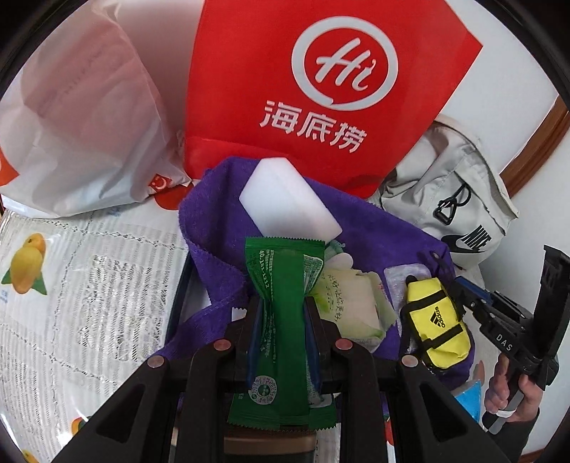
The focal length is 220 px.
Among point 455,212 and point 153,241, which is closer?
point 153,241

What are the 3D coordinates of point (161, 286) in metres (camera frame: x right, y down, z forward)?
(-0.094, 0.031, 0.152)

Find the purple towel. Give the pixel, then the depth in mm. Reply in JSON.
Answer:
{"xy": [213, 228], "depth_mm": 158}

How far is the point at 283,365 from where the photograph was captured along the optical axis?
0.097 m

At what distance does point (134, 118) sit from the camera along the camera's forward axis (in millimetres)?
118

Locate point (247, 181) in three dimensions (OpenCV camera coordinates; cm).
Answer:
(-3.1, -6.0, 19.2)

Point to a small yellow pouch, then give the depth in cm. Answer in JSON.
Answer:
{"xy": [432, 320], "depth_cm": 18.6}

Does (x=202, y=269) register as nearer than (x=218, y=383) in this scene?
No

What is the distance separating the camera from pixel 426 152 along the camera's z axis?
0.209 metres

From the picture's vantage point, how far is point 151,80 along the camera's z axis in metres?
0.116

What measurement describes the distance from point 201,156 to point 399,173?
230mm

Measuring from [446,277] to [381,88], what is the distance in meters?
0.257

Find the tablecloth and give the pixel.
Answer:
[71,303]

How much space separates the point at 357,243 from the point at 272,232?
114 millimetres

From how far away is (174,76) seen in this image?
12.7 cm

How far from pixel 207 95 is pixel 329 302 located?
0.178 meters

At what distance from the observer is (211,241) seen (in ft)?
0.500

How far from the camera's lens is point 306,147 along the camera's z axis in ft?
0.620

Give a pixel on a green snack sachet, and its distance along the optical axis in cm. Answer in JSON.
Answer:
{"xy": [281, 320], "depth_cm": 11.1}

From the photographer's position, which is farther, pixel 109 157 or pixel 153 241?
pixel 153 241

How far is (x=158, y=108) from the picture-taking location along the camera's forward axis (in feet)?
0.452
